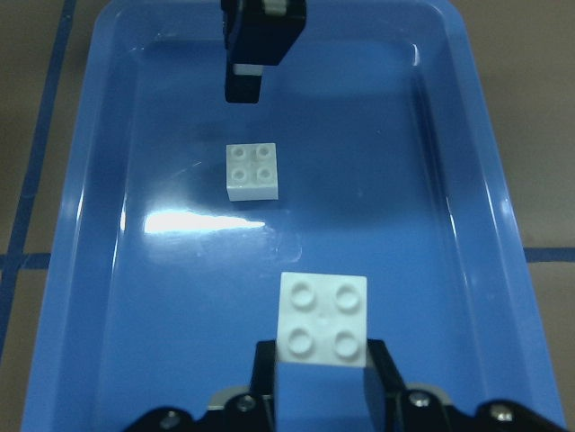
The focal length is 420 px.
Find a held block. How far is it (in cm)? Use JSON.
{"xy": [323, 319], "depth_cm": 14.7}
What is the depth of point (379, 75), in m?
0.317
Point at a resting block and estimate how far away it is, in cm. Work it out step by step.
Position in the image: (252, 171)
Opposite edges: (250, 144), (253, 200)
Span in pixels = sqrt((253 - 250)**2 + (200 - 144)**2) = 56 px
Real span ~ 3.6 cm
Depth = focal length * real span / span in pixels = 420 * 3.6 / 56 = 27.0 cm
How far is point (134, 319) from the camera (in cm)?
24.5
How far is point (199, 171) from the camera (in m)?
0.283
